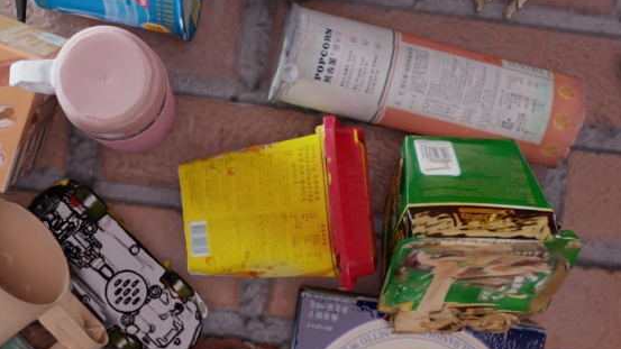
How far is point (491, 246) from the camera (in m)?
0.645
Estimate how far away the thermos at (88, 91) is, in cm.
65.1
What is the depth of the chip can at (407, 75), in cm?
73.1
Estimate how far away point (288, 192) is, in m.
0.652
